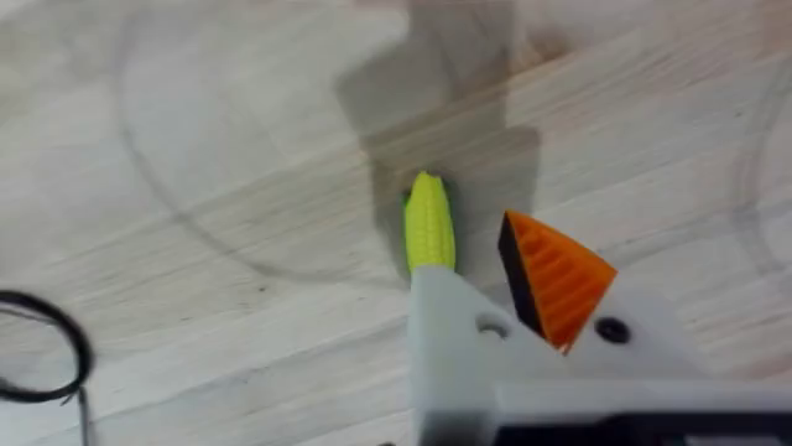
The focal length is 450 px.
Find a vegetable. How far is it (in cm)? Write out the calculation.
Pixel: (430, 223)
Endpoints: (403, 223), (452, 220)
Span in the image = √((452 − 403)² + (223 − 220)²) = 49 px
True span ≈ 3.3 cm
Distance = focal length × true span / span in the image = 450 × 3.3 / 49 = 30.3 cm
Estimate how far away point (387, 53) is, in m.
0.279
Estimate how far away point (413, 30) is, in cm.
27.4
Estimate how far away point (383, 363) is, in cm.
35.2
